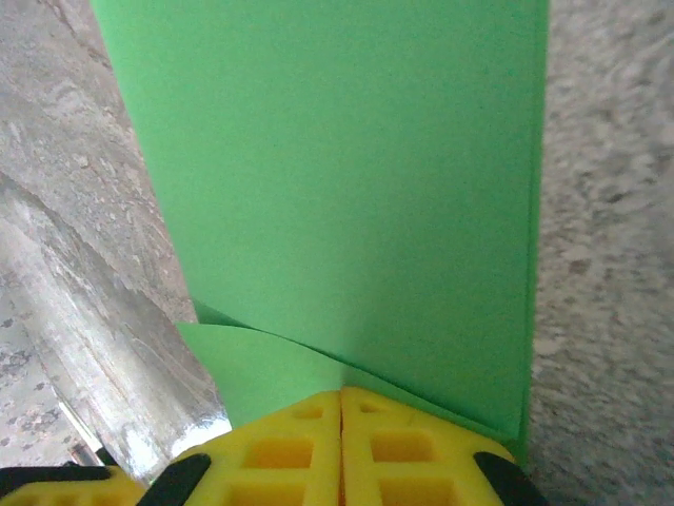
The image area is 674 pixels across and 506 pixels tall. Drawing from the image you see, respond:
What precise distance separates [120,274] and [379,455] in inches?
5.81

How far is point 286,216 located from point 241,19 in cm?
3.8

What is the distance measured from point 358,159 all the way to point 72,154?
0.466 ft

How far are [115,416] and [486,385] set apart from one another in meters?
0.358

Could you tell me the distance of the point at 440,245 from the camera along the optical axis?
6.5 cm

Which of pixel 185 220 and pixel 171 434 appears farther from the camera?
pixel 171 434

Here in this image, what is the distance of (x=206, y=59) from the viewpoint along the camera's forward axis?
0.086 m

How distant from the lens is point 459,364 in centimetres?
7.0

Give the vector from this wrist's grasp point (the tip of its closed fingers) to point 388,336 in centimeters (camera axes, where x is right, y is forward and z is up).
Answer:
(0.9, -1.3, 1.9)

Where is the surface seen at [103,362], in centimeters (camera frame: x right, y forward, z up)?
(-15.9, 27.6, -7.3)

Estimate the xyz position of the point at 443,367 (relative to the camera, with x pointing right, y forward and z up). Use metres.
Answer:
(0.019, 0.073, -0.020)

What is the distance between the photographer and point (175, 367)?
175mm

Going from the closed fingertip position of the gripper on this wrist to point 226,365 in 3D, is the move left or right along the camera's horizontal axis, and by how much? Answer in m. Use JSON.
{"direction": "left", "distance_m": 0.038}

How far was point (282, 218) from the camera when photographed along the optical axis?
0.290ft

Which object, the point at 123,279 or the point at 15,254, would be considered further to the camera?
the point at 15,254

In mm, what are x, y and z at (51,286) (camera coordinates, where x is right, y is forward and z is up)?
(-212, 300, -24)

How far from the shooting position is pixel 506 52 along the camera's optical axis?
1.88 inches

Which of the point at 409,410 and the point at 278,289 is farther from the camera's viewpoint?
the point at 278,289

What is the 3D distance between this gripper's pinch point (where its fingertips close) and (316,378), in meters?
0.011

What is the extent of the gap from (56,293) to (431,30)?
334mm

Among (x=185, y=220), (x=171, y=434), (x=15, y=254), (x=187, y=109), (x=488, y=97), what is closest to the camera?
(x=488, y=97)

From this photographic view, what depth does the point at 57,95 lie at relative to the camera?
5.73 inches

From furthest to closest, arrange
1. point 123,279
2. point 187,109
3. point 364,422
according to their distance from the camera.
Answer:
point 123,279 → point 187,109 → point 364,422

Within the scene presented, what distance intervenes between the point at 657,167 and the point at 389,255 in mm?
40

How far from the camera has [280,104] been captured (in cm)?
7.7

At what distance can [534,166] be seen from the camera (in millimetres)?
50

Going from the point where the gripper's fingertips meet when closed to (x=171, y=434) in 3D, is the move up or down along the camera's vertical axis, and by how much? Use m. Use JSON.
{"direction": "down", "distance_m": 0.066}
